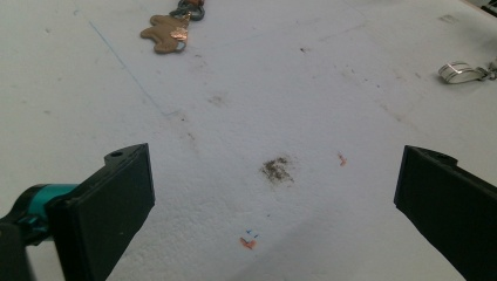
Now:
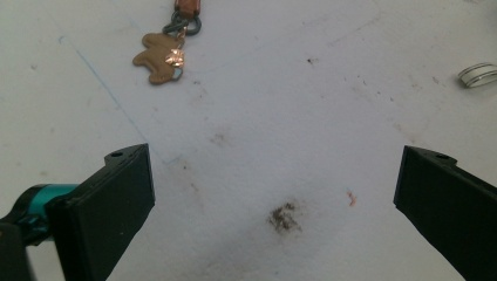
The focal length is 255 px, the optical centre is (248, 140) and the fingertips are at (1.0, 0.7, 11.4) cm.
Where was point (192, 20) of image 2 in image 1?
[196, 8]
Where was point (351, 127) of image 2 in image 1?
[340, 103]
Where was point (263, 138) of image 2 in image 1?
[258, 104]
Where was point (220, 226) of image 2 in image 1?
[215, 170]
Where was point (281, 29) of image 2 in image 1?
[277, 24]
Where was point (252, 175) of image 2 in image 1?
[247, 131]
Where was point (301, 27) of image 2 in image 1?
[295, 24]
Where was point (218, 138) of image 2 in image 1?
[216, 100]
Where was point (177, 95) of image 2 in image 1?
[179, 63]
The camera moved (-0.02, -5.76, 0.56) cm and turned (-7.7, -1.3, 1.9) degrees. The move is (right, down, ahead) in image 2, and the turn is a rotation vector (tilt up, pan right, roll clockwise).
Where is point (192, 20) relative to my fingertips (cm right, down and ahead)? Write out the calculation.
Same point in image 1: (196, 8)
Lens distortion: small
With the camera's turn undone = (196, 8) rotated by (7.7, 1.3, -1.9) degrees = (193, -36)
Parallax in y = -36 - 20 = -56 px
Pixels from centre = -36 - 140 = -176 px
Depth = (focal length * move down - pixels from centre * move ahead) / parallax = (255 * (-5.76) - (-176) * 0.56) / (-56) = (-1468.8 - (-98.56)) / (-56) = -1370.24 / (-56) = 24.5 cm
Right of the camera: about -5.4 cm
Down from the camera: about -11.7 cm
Offset = (right, down, depth) - fingertips = (-5.4, -11.7, 24.5) - (1.0, 0.7, 11.4) = (-6.4, -12.4, 13.1) cm
Between the fingers? no
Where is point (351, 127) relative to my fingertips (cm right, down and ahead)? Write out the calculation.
Same point in image 1: (340, 103)
Lens distortion: small
With the camera's turn undone = (340, 103) rotated by (7.7, 1.3, -1.9) degrees = (348, 63)
Parallax in y = 63 - 127 = -64 px
Pixels from centre = 63 - 140 = -77 px
Depth = (focal length * move down - pixels from centre * move ahead) / parallax = (255 * (-5.76) - (-77) * 0.56) / (-64) = (-1468.8 - (-43.12)) / (-64) = -1425.68 / (-64) = 22.3 cm
Right of the camera = (x - centre x) * depth / focal length = (351 - 248) * 22.3 / 255 = 9.0 cm
Down from the camera = (y - centre y) * depth / focal length = (127 - 140) * 22.3 / 255 = -1.1 cm
Offset = (right, down, depth) - fingertips = (9.0, -1.1, 22.3) - (1.0, 0.7, 11.4) = (8.0, -1.8, 10.9) cm
Between the fingers? no
